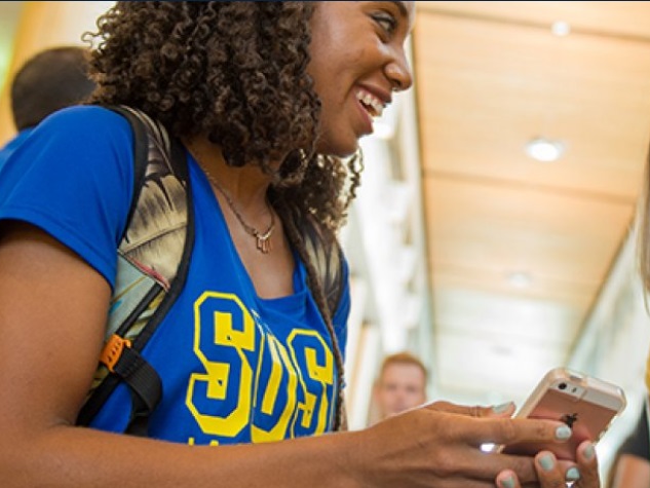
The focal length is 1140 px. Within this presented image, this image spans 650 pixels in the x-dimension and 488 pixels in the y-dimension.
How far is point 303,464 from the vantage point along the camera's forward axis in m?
1.37

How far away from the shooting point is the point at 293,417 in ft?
5.63

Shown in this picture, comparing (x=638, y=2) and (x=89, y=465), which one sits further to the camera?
(x=638, y=2)

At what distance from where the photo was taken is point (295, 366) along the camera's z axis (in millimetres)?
1757

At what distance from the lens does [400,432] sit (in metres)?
1.35

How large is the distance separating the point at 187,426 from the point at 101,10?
377 centimetres

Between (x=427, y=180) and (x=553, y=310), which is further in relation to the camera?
(x=553, y=310)

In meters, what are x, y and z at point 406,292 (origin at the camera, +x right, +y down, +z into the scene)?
(1.07, 0.63, 14.98)

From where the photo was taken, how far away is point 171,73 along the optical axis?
179cm

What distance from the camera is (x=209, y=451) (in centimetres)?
139

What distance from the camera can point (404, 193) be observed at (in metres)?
12.1

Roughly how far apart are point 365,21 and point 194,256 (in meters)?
0.61

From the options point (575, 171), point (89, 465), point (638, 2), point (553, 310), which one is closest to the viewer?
point (89, 465)

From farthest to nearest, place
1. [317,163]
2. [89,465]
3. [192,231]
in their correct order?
[317,163], [192,231], [89,465]

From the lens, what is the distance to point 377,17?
207cm

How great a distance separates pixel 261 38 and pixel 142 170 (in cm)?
34

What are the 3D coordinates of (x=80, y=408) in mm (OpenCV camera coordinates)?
(-308, 208, 1484)

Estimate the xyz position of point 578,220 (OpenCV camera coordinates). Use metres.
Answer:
(2.90, -0.27, 12.89)

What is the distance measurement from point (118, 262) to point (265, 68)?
0.43 metres

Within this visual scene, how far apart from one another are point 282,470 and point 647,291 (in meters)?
1.15

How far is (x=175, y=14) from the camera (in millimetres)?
1794

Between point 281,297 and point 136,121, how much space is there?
403mm

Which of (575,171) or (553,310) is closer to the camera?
(575,171)
